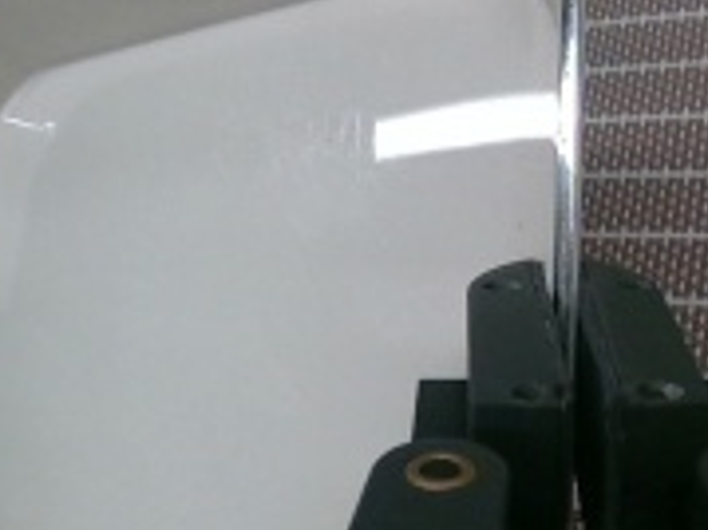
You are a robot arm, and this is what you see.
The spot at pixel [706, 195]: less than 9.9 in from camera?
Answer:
yes
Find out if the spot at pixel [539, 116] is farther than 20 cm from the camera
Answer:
no
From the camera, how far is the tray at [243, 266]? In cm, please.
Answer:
around 14.9 cm
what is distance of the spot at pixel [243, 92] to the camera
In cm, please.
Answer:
around 17.3 cm
